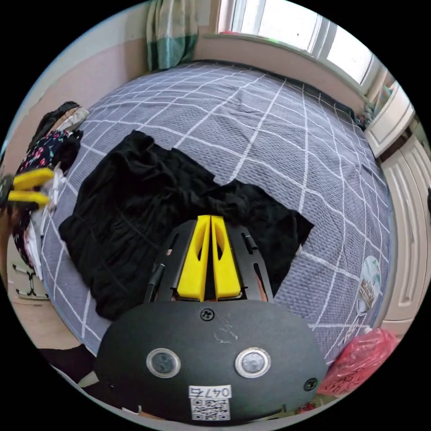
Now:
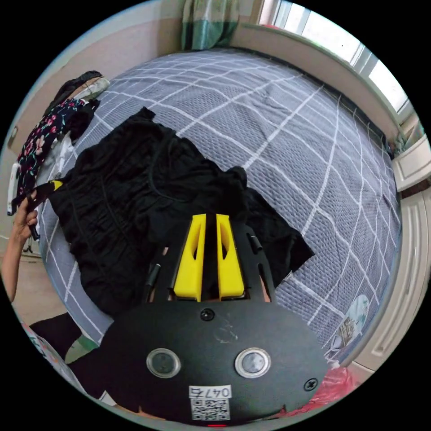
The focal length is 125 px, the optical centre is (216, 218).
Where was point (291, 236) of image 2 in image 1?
[291, 216]
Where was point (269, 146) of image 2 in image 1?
[253, 146]
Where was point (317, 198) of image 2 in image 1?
[303, 180]
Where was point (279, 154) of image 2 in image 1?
[263, 151]
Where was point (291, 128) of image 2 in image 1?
[267, 127]
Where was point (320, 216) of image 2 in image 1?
[310, 194]
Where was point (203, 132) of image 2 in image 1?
[194, 145]
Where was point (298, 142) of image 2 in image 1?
[275, 138]
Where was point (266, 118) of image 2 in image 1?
[244, 123]
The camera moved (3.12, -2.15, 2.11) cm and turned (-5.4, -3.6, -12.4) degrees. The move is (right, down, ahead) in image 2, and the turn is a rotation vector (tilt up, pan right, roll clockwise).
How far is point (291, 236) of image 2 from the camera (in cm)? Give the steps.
In image 1: (291, 216)
Lens distortion: too large to triangulate
Depth by eye ≈ 15.8 cm
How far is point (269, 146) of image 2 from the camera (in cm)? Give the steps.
In image 1: (253, 146)
Lens distortion: too large to triangulate
Depth by eye ≈ 22.1 cm
